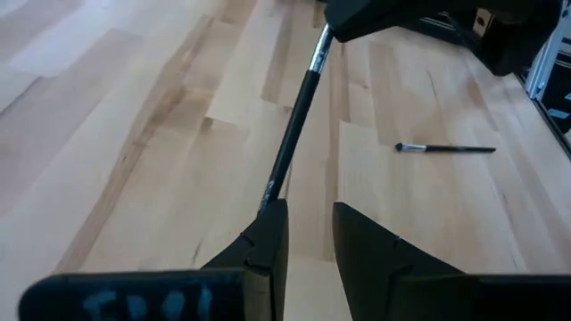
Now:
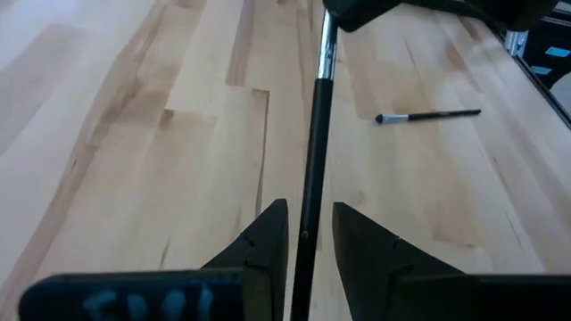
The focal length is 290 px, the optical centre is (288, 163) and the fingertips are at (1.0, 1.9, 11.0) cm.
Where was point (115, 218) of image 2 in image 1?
[156, 214]
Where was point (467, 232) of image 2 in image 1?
[472, 261]
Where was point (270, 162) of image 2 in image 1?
[295, 178]
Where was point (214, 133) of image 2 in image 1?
[247, 144]
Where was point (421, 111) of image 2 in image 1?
[438, 144]
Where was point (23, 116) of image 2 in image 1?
[82, 112]
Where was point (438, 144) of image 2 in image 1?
[452, 178]
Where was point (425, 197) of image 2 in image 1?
[435, 226]
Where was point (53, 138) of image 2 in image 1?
[107, 134]
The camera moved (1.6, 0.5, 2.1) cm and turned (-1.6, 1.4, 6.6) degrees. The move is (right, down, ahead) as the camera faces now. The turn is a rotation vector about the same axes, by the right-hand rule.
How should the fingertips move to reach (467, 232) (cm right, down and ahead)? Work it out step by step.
Match in image 1: (472, 261)
Lens distortion: small
Corrected for the turn = (472, 261) rotated by (1.6, -1.4, -6.6) degrees = (470, 230)
Parallax in x = 470 - 467 = 3 px, too small to triangulate
Estimated depth ≈ 22.4 cm
Right of the camera ≈ 14.1 cm
Down from the camera ≈ 5.4 cm
Offset = (right, down, depth) - fingertips = (14.1, 5.4, 22.4) - (1.0, 1.9, 11.0) = (13.1, 3.5, 11.4) cm
Is that point where the fingertips would close? no
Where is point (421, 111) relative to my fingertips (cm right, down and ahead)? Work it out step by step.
Match in image 1: (438, 144)
Lens distortion: small
Corrected for the turn = (438, 144) rotated by (1.6, -1.4, -6.6) degrees = (426, 120)
Parallax in y = 120 - 111 = 9 px, too small to triangulate
Estimated depth ≈ 30.7 cm
Right of the camera = (x - centre x) × depth / focal length = (421 - 288) × 30.7 / 290 = 14.1 cm
Down from the camera = (y - centre y) × depth / focal length = (111 - 163) × 30.7 / 290 = -5.5 cm
Offset = (right, down, depth) - fingertips = (14.1, -5.5, 30.7) - (1.0, 1.9, 11.0) = (13.1, -7.4, 19.7) cm
Is that point where the fingertips would close? no
